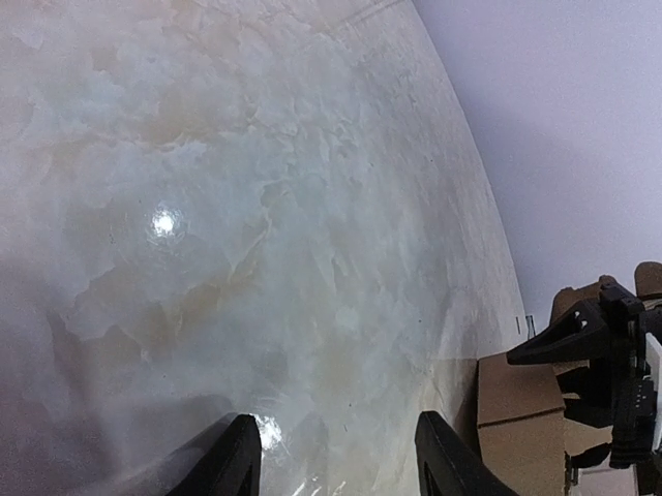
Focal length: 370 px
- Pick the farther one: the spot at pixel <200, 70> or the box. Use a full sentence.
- Of the spot at pixel <200, 70> and the box, the more distant from the viewpoint is the box.
